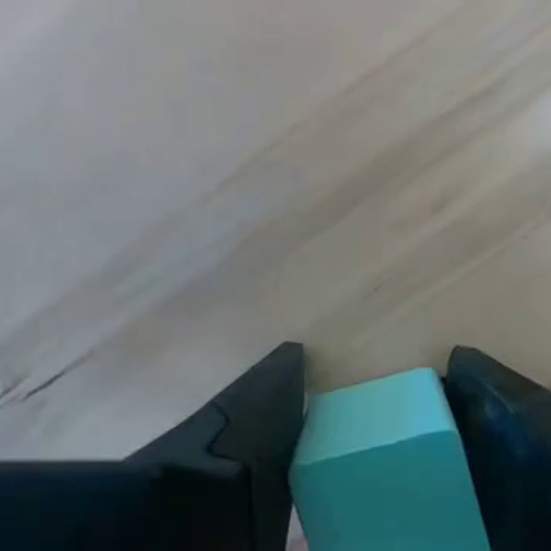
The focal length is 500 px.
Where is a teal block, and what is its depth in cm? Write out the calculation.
Position in the image: (389, 469)
Edge pixels: (294, 500), (464, 456)
Size in the image = √((464 - 294)² + (500 - 456)²) = 176 px
Actual size ≈ 2.8 cm
Depth = focal length · actual size / size in the image = 500 · 2.8 / 176 = 8.0 cm
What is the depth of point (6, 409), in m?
0.12
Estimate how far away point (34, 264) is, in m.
0.11
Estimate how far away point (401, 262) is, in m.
0.11
